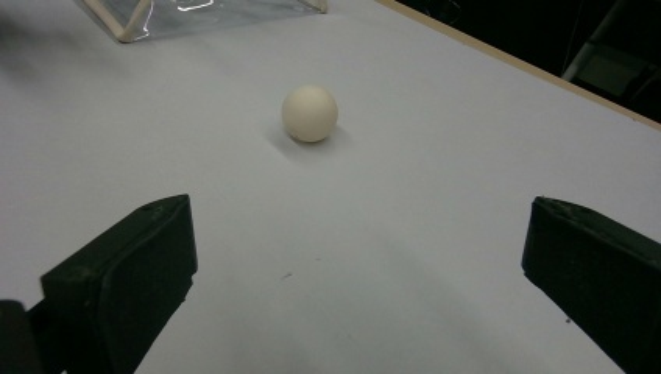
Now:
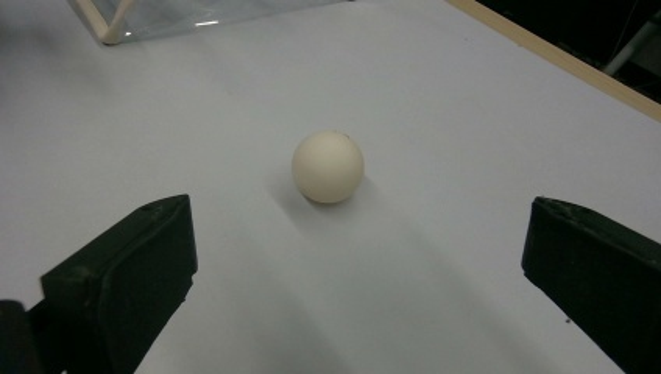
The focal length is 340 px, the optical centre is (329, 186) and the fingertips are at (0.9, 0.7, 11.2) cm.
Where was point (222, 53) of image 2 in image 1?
[219, 49]
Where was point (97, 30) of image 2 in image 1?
[114, 31]
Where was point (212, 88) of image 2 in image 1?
[214, 71]
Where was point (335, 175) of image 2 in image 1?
[316, 118]
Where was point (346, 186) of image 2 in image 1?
[324, 125]
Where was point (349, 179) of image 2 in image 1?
[326, 120]
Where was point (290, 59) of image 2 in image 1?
[276, 53]
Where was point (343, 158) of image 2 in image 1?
[321, 103]
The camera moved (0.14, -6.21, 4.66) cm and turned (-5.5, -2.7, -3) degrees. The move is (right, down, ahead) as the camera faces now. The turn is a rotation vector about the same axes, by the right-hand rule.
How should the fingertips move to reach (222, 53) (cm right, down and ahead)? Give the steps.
Match in image 1: (219, 49)
Lens distortion: small
Without the rotation = (219, 49) rotated by (5.5, 2.7, 3) degrees = (240, 6)
Disparity in y = 6 - 53 = -47 px
Pixels from centre = 6 - 186 = -180 px
Depth = (focal length * move down - pixels from centre * move ahead) / disparity = (340 * (-6.21) - (-180) * 4.66) / (-47) = (-2111.4 - (-838.8)) / (-47) = -1272.6 / (-47) = 27.1 cm
Right of the camera = (x - centre x) * depth / focal length = (222 - 329) * 27.1 / 340 = -8.5 cm
Down from the camera = (y - centre y) * depth / focal length = (53 - 186) * 27.1 / 340 = -10.6 cm
From the fingertips = (right, down, depth) - fingertips = (-8.5, -10.6, 27.1) - (0.9, 0.7, 11.2) = (-9.4, -11.3, 15.9) cm
Would closing now pinch that exact spot? no
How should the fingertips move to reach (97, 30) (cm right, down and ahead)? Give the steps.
Match in image 1: (114, 31)
Lens distortion: small
Without the rotation = (114, 31) rotated by (5.5, 2.7, 3) degrees = (135, -16)
Disparity in y = -16 - 30 = -46 px
Pixels from centre = -16 - 186 = -202 px
Depth = (focal length * move down - pixels from centre * move ahead) / disparity = (340 * (-6.21) - (-202) * 4.66) / (-46) = (-2111.4 - (-941.32)) / (-46) = -1170.08 / (-46) = 25.4 cm
Right of the camera ~ -17.6 cm
Down from the camera ~ -11.8 cm
From the fingertips = (right, down, depth) - fingertips = (-17.6, -11.8, 25.4) - (0.9, 0.7, 11.2) = (-18.5, -12.5, 14.2) cm
Would closing now pinch that exact spot? no
